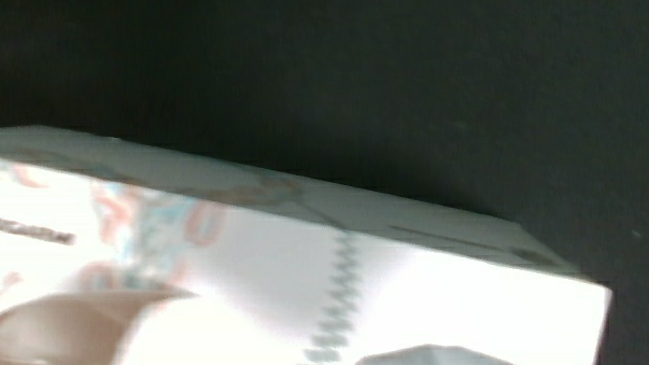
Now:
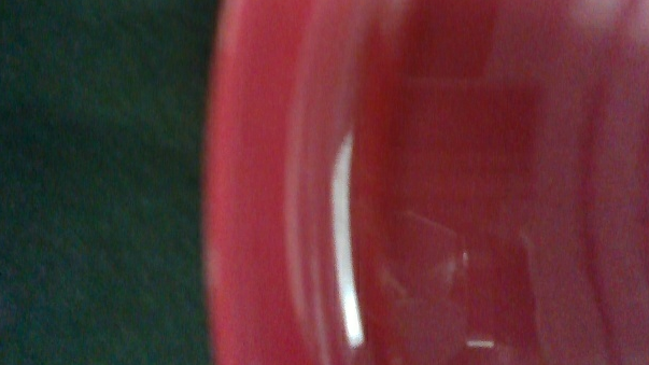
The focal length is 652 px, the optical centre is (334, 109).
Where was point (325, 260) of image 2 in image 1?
out of view
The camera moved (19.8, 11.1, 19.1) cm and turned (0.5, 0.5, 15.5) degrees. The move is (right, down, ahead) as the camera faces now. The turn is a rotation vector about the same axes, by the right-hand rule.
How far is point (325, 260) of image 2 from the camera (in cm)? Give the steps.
Same point in image 1: out of view, so can't triangulate
Estimated depth ~ 8.5 cm
